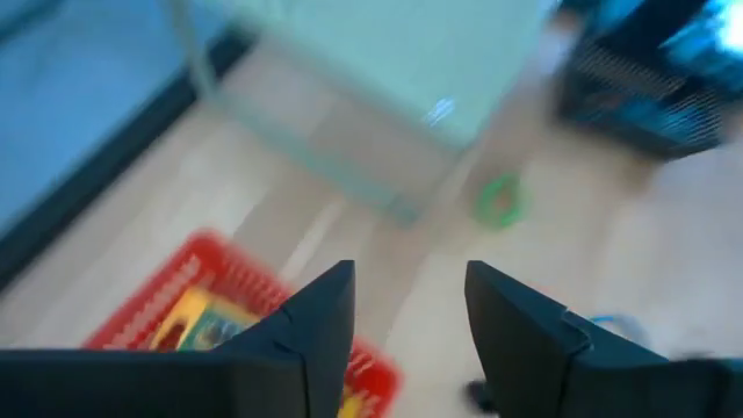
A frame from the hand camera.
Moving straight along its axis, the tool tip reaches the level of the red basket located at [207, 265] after 11.8 centimeters.
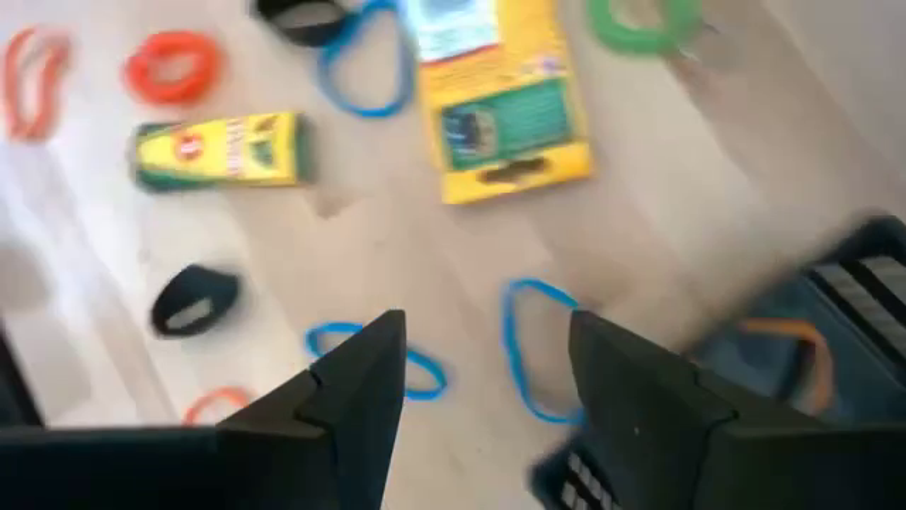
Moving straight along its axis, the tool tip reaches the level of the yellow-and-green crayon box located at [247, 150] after 15.2 centimeters.
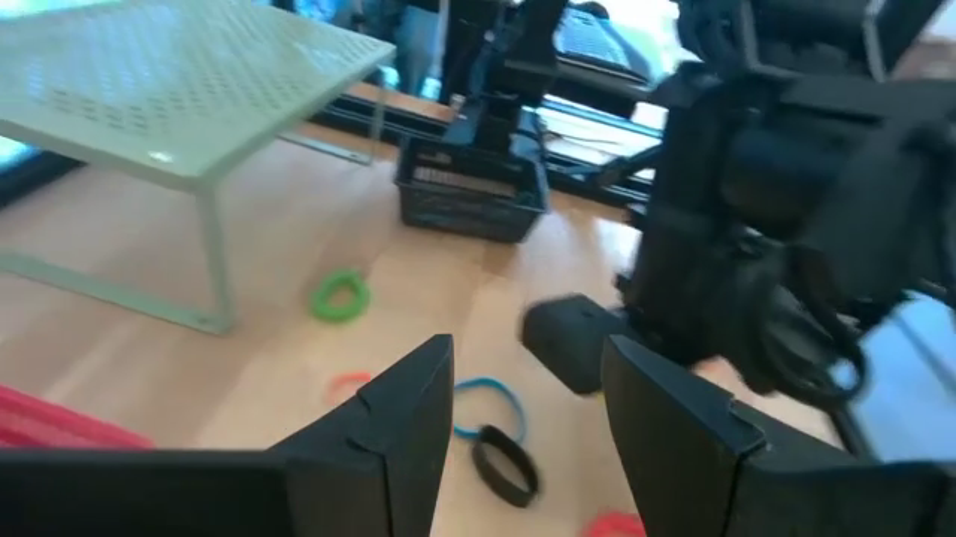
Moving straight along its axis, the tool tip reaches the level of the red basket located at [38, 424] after 8.8 centimeters.
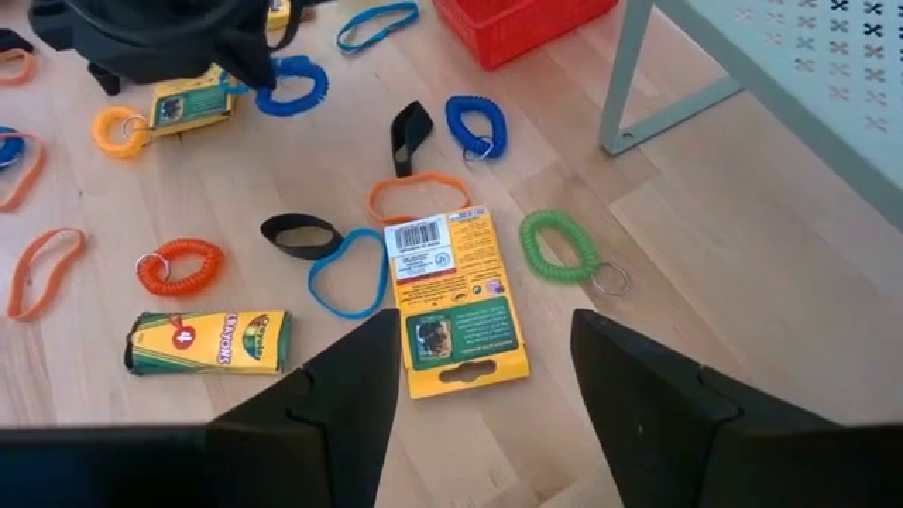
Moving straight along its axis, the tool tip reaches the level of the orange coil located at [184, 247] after 20.9 centimeters.
